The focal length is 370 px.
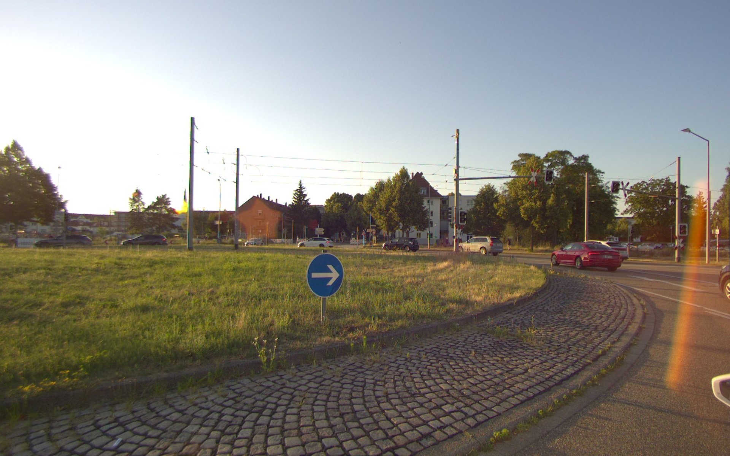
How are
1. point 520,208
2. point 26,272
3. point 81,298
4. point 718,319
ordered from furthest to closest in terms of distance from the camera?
point 520,208, point 26,272, point 718,319, point 81,298

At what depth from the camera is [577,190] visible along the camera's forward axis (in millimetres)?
48371

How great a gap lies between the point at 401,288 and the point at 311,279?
3324mm

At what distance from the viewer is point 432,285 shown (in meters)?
8.90

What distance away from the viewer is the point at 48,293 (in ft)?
21.4

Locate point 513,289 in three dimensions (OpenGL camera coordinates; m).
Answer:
(3.28, -1.27, -8.43)

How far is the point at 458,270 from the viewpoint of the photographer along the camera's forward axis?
1306cm

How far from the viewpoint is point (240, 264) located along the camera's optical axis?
1116 cm

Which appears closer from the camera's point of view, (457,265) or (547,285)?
(547,285)

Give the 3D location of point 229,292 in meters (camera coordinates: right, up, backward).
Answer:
(-2.54, -1.08, -6.84)

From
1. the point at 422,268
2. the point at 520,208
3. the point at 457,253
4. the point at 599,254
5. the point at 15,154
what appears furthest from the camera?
the point at 15,154

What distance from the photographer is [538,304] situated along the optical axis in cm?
746

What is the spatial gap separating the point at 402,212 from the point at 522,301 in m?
49.3

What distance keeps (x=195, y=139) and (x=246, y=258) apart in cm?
1555

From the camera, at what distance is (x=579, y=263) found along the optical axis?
1890 centimetres

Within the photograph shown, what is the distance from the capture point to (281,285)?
764 centimetres

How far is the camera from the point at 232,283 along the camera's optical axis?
25.7ft

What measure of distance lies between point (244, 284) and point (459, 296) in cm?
436

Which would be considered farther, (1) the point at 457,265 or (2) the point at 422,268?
(1) the point at 457,265

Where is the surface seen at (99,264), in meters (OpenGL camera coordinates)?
(-7.78, -0.94, -10.83)

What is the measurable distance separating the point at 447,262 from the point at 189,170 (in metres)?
18.0

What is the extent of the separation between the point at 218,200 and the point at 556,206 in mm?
50403

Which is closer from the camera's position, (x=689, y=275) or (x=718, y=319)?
(x=718, y=319)
